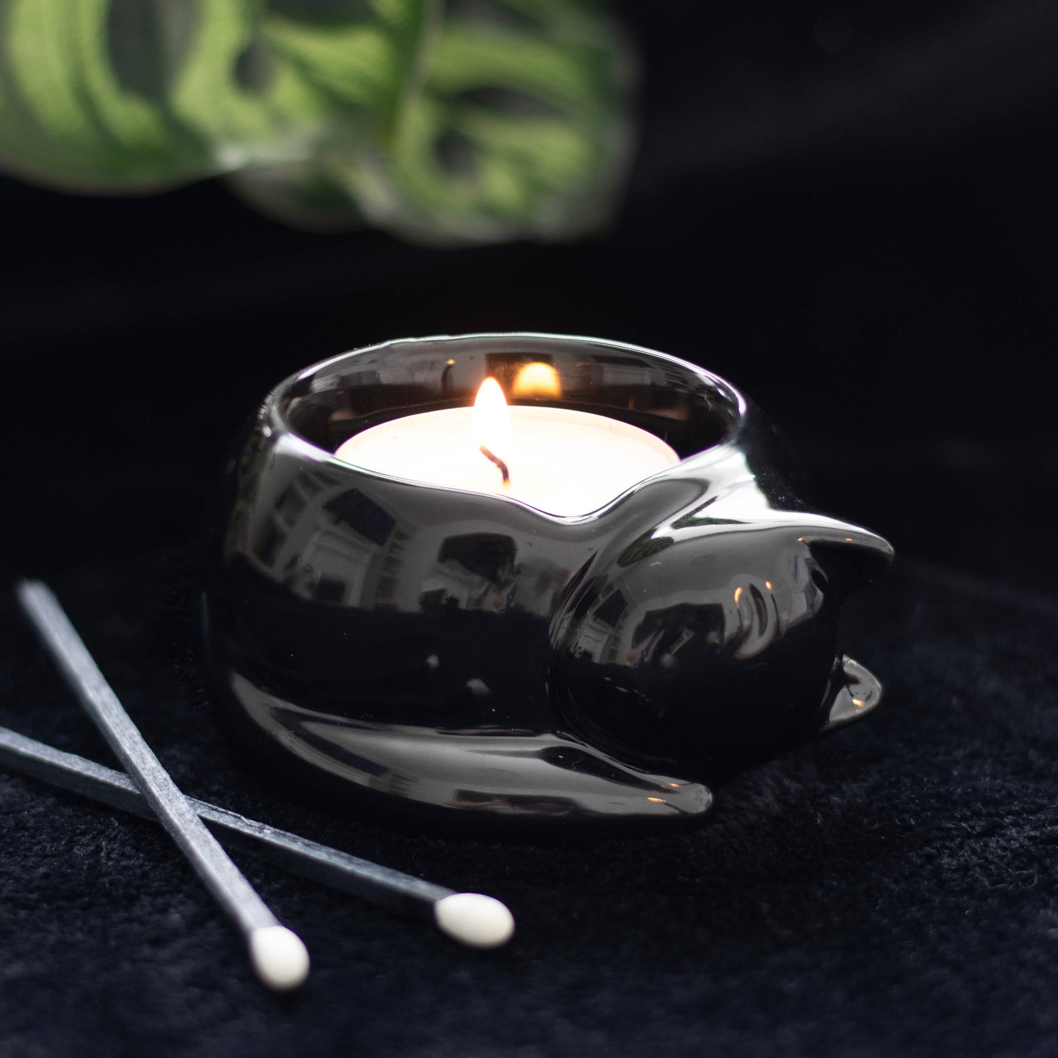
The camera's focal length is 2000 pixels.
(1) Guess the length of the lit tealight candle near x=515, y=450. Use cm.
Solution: roughly 3.8cm
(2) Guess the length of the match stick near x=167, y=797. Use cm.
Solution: roughly 5.2cm
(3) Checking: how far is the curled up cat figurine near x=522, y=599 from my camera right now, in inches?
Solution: roughly 7.8in
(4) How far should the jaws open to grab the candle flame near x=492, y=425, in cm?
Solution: roughly 0.4cm
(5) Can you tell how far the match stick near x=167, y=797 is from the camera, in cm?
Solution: roughly 21.4cm
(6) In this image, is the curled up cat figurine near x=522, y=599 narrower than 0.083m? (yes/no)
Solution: yes
